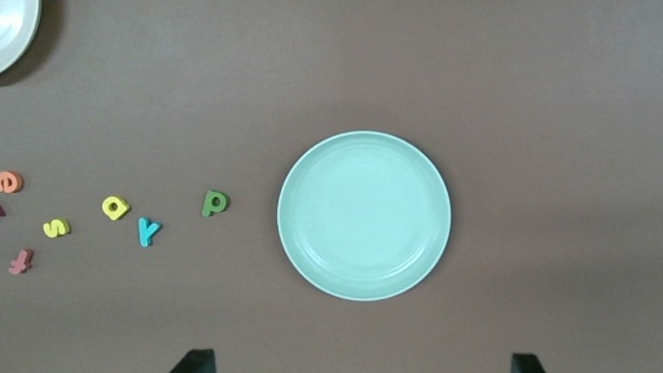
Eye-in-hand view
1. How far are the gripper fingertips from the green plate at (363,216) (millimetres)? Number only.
435
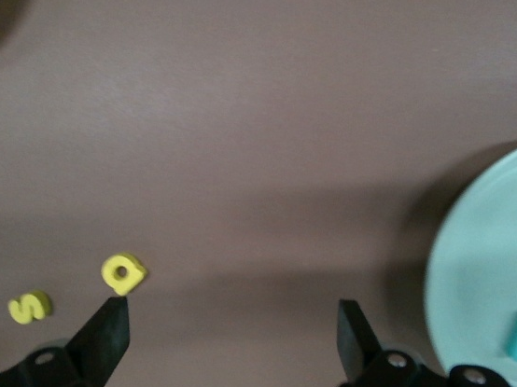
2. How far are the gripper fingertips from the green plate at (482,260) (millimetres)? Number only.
173
